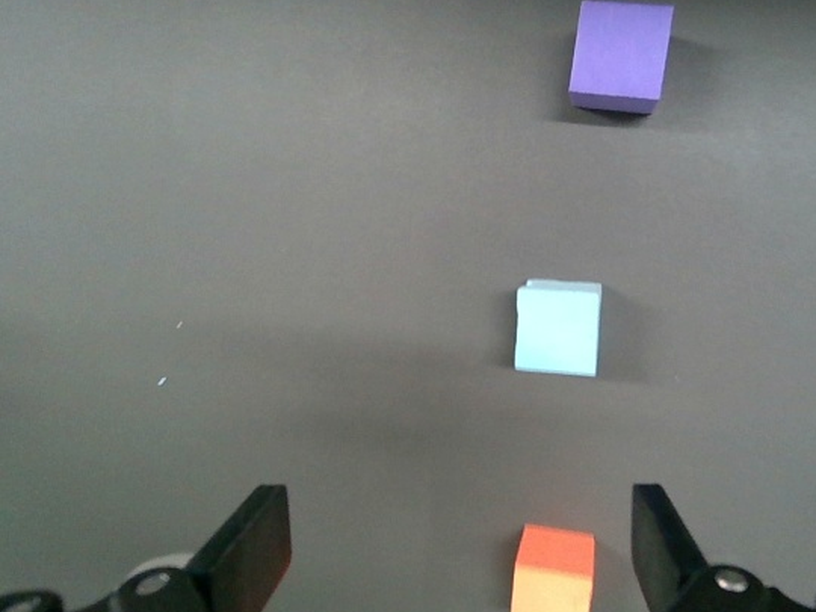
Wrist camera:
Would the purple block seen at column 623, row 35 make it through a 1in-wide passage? Nope
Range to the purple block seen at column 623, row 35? 38.5cm.
